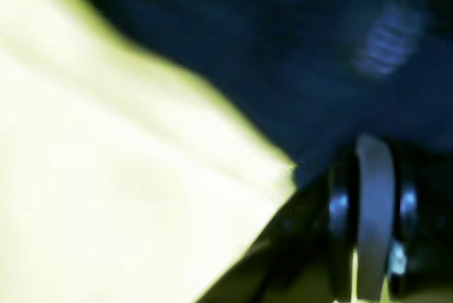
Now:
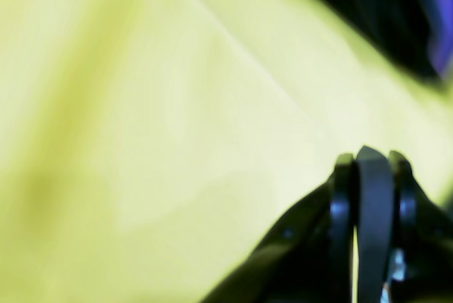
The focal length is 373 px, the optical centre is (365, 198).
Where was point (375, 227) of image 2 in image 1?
moved
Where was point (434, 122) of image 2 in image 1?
out of view
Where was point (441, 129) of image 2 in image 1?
out of view
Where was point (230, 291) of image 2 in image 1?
on the gripper
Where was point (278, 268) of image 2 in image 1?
on the gripper
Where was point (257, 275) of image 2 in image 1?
on the gripper
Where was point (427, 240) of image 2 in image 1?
on the gripper
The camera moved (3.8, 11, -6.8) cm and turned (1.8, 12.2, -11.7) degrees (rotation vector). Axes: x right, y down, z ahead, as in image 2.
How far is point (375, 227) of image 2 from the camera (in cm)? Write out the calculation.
In image 1: it moved, so can't triangulate
Estimated depth ≈ 9.0 cm
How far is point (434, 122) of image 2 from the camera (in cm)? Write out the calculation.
In image 1: out of view, so can't triangulate
Estimated depth ≈ 25.1 cm
